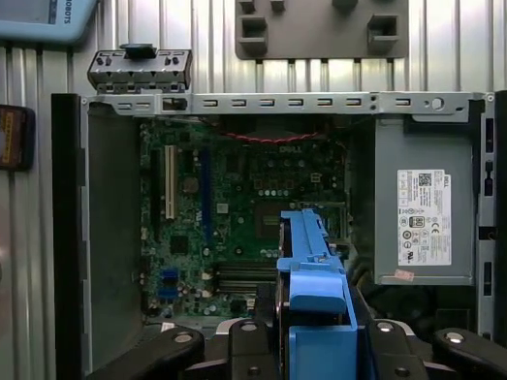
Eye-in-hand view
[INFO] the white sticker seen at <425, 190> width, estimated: 42 mm.
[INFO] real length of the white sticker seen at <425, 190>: 77 mm.
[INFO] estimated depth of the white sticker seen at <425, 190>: 308 mm.
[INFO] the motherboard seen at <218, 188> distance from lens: 457 mm.
